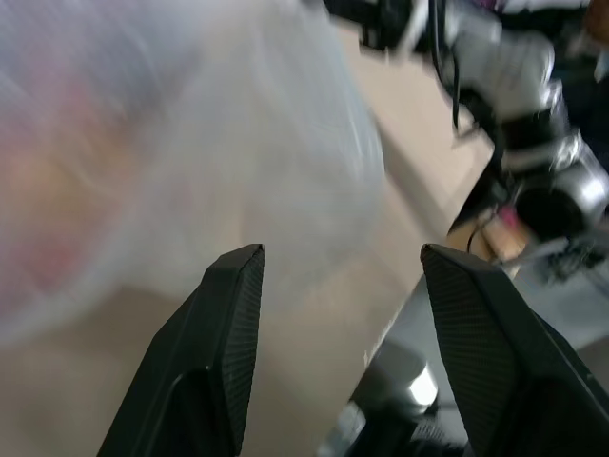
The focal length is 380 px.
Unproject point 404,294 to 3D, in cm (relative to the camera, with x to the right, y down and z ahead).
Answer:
(8.5, 5.7, 32.0)

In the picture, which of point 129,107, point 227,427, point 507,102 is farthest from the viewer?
point 507,102

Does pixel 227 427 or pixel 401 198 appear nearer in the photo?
pixel 227 427

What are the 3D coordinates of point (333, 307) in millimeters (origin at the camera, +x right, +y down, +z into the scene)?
(20, 57, 267)

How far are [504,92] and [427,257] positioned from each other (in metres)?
0.30

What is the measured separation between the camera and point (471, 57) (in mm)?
330

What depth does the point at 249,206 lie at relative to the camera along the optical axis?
257mm

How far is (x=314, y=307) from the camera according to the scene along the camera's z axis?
256 millimetres

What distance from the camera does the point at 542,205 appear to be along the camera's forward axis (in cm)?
34.7

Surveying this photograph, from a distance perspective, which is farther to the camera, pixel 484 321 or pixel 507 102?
pixel 507 102

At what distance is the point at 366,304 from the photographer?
0.29 m

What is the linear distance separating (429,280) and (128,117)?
0.20 meters

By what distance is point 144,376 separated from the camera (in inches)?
2.41

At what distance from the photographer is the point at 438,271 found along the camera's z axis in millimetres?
91

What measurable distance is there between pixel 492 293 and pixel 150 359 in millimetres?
62

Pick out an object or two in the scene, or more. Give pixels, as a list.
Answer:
- bag (171, 171)

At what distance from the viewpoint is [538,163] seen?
33.6 cm

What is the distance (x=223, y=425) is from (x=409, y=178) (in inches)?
14.96
